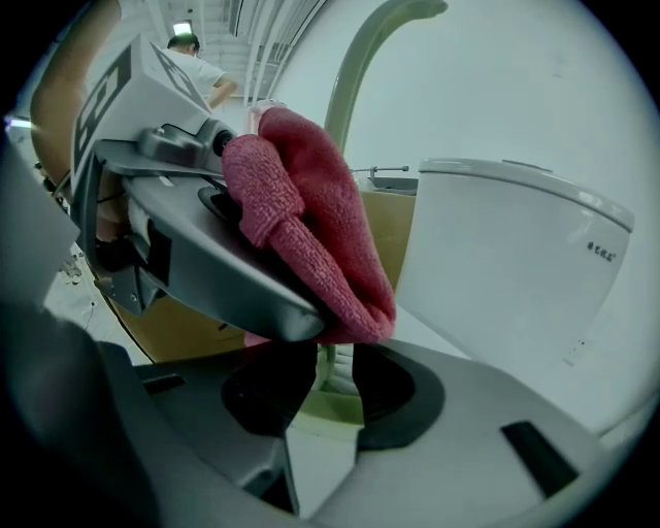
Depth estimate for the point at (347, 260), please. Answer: 77 mm
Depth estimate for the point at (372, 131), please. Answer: 555 mm
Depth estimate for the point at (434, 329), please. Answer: 273 mm
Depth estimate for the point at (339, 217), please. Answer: 70 mm
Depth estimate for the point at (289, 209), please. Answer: 63 mm
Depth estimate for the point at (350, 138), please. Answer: 685 mm
